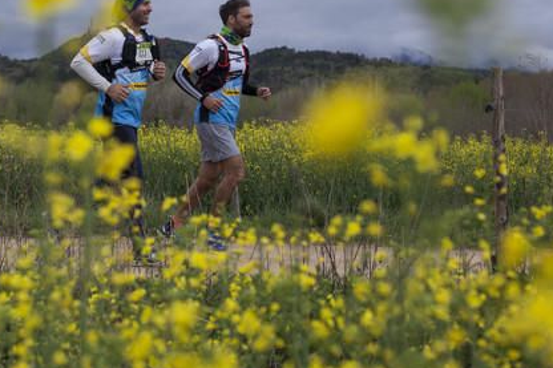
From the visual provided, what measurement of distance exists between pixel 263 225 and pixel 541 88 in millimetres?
13269

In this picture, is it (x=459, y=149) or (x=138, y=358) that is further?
(x=459, y=149)

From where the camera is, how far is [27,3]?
1855 millimetres

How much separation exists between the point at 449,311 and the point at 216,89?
4364mm

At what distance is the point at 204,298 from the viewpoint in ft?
17.9

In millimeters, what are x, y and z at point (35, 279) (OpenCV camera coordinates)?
(-972, 388, 3879)

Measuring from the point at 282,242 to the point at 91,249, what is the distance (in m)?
1.42

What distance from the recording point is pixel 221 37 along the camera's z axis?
7.62 meters

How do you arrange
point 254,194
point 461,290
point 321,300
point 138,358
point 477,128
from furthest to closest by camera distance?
point 477,128
point 254,194
point 321,300
point 461,290
point 138,358

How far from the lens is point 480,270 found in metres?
5.13

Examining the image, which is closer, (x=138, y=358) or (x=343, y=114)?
(x=343, y=114)

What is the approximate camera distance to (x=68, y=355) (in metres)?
3.73

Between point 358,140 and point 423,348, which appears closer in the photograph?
point 358,140

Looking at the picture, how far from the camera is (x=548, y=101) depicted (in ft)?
64.3

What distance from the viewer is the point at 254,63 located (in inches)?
1794

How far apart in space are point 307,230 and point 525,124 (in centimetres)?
1505

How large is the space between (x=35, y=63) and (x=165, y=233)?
5.41m

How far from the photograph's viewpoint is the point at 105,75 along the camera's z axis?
713 centimetres

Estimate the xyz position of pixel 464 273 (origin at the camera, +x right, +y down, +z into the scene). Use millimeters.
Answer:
(829, 393, 4461)

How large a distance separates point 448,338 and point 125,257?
1.34m

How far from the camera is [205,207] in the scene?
10348mm

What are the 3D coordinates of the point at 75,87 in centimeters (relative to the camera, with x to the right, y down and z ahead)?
(-48, -23, 227)

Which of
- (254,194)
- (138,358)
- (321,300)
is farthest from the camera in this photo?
(254,194)
